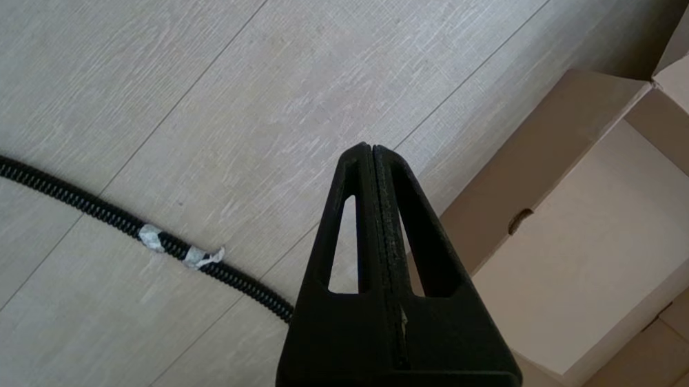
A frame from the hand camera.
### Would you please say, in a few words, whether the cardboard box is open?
Yes, it is open.

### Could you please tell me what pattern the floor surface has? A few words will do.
Pale wood grain

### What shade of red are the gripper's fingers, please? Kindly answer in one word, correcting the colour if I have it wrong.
Black

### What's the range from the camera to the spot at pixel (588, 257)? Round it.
55 cm

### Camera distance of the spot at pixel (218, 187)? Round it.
51 cm

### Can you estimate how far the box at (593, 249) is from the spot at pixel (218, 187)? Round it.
45 cm

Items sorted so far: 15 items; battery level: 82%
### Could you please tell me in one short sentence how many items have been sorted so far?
So far, 15 items have been sorted.

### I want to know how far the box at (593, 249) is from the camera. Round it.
54 cm

